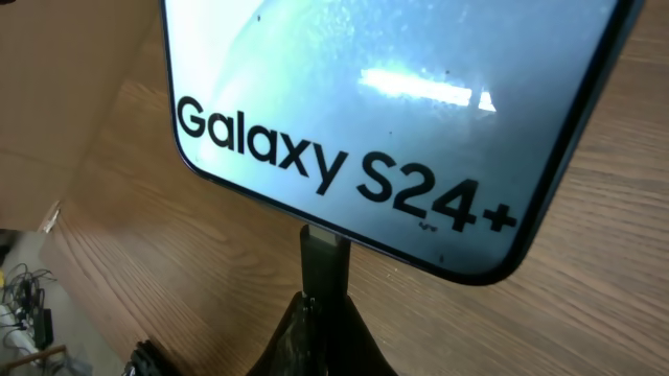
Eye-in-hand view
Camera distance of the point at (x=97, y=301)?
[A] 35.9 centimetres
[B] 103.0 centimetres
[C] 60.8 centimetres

C

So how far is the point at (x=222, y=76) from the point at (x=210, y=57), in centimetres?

0.4 centimetres

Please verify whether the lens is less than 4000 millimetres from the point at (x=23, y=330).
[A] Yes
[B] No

A

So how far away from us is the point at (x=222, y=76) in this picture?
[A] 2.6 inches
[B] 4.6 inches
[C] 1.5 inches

A

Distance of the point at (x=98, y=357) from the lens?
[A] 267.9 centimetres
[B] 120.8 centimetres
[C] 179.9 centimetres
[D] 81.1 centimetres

C

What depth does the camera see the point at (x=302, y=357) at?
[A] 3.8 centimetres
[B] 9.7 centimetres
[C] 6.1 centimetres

C

